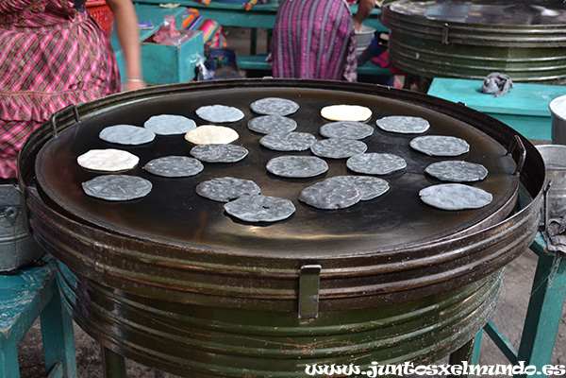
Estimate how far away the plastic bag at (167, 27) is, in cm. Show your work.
Edge pixels: (151, 37), (176, 26)
Real size ≈ 21.5 cm
Size in the image = √((176 − 151)² + (37 − 26)²) = 27 px
Focal length ≈ 590 px
Distance = focal length × real size / size in the image = 590 × 21.5 / 27 = 469.8 cm
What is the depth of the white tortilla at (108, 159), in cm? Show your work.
Edge pixels: (76, 160), (139, 160)
Real size ≈ 18.2 cm
Size in the image = 139 − 76 = 63 px
Distance = focal length × real size / size in the image = 590 × 18.2 / 63 = 170.4 cm
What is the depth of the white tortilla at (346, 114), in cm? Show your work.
Edge pixels: (320, 112), (372, 113)
Real size ≈ 18.8 cm
Size in the image = √((372 − 320)² + (113 − 112)²) = 52 px
Distance = focal length × real size / size in the image = 590 × 18.8 / 52 = 213.3 cm
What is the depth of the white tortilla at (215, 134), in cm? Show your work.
Edge pixels: (184, 136), (238, 134)
Real size ≈ 17.6 cm
Size in the image = √((238 − 184)² + (136 − 134)²) = 54 px
Distance = focal length × real size / size in the image = 590 × 17.6 / 54 = 192.3 cm
